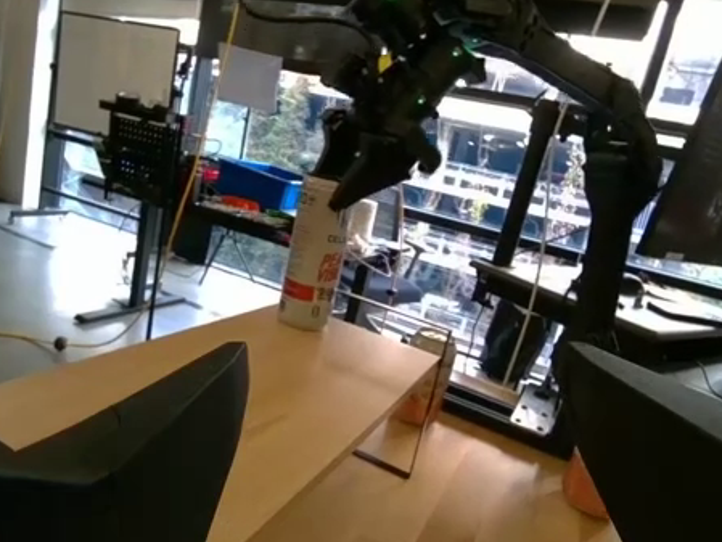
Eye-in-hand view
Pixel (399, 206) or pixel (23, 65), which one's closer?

That would be pixel (399, 206).

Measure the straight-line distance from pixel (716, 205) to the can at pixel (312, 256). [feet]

Roughly 2.8 ft.

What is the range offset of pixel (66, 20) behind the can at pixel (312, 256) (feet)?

Something like 10.1 ft.

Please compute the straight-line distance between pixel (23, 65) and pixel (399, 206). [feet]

Roughly 11.0 ft in a straight line.

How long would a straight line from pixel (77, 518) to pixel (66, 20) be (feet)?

Somewhere around 14.6 ft.

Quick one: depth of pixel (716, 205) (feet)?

3.2 ft, roughly.

